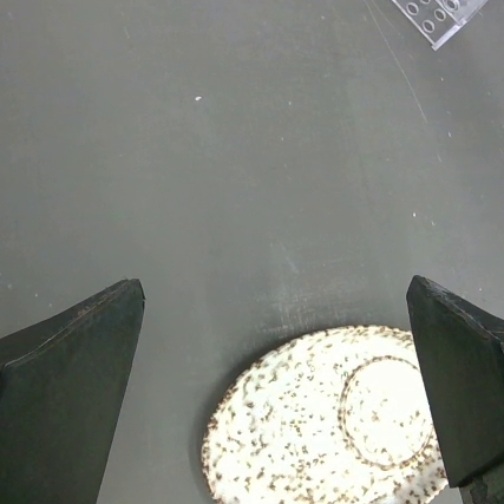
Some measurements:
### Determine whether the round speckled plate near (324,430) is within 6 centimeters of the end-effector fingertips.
No.

